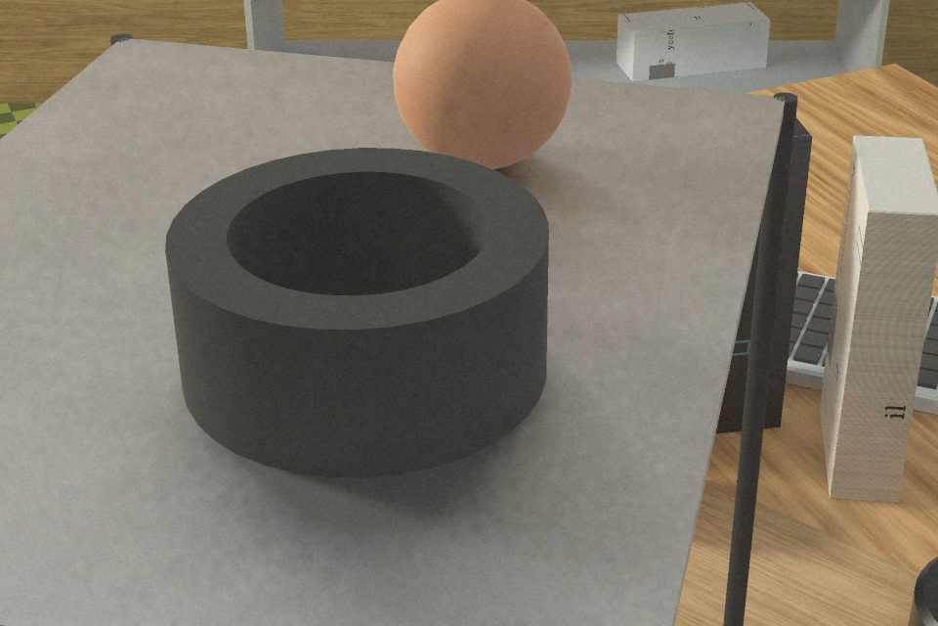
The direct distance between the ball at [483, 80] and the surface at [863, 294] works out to 37.9 centimetres.
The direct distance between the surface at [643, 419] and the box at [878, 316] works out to 44.7 centimetres.
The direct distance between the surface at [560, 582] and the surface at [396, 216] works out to 14.7 centimetres.
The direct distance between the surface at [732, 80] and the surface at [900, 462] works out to 143.0 centimetres.
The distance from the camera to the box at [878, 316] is 87.3 centimetres.
